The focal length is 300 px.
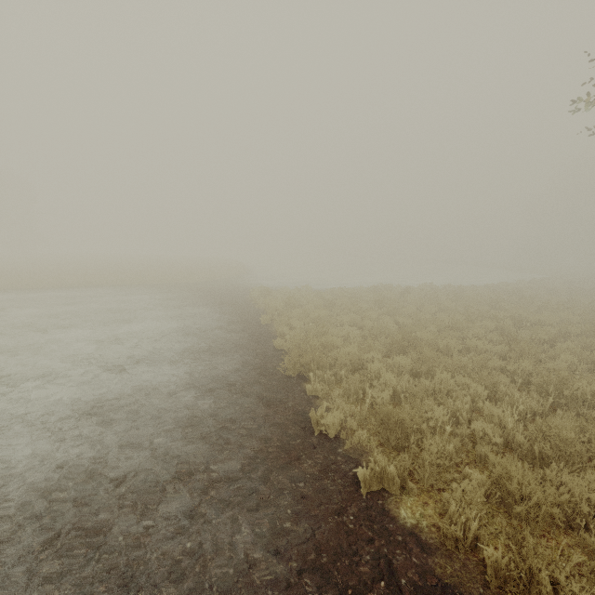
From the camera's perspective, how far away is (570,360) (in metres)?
6.85

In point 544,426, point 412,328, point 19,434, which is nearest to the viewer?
point 544,426

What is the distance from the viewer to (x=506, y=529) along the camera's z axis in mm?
3109

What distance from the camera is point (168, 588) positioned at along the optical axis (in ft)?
8.66

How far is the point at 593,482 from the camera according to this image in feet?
11.0

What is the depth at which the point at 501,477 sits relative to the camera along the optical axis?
345 centimetres

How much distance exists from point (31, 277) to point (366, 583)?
2450cm

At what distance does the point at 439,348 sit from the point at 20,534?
8.41 m

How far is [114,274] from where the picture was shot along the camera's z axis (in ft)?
67.9

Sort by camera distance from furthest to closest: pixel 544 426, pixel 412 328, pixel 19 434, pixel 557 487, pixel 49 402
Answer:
pixel 412 328 > pixel 49 402 > pixel 19 434 > pixel 544 426 > pixel 557 487

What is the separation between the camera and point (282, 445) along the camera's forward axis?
4.52 meters

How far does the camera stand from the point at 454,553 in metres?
2.97

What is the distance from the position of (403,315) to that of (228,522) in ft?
34.2

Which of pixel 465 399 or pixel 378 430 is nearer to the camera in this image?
pixel 378 430

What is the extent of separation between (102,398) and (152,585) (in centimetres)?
410

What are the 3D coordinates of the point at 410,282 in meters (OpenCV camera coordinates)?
(10.67, -1.45, 28.09)

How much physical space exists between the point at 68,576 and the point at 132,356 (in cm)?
586

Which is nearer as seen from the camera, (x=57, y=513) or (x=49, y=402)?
(x=57, y=513)

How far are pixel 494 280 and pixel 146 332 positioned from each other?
3425 centimetres

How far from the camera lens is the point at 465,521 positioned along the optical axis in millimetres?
3035

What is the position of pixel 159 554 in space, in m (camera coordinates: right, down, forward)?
(-1.36, 2.54, 2.94)
